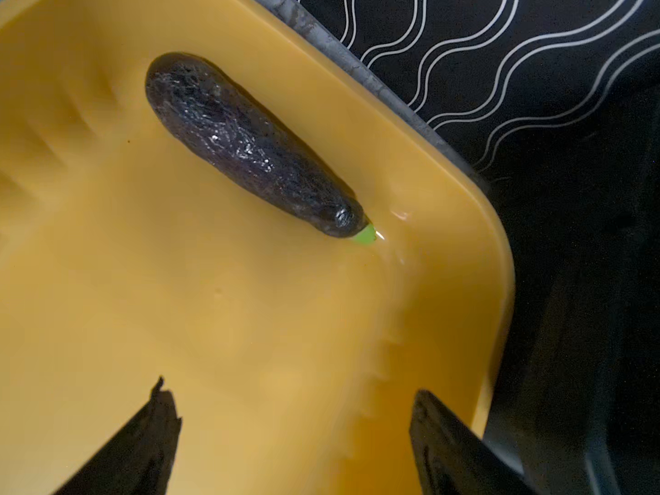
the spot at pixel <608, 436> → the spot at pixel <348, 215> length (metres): 0.132
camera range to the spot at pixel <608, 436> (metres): 0.108
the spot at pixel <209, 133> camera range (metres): 0.149
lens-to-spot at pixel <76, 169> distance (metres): 0.147
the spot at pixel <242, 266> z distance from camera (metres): 0.178
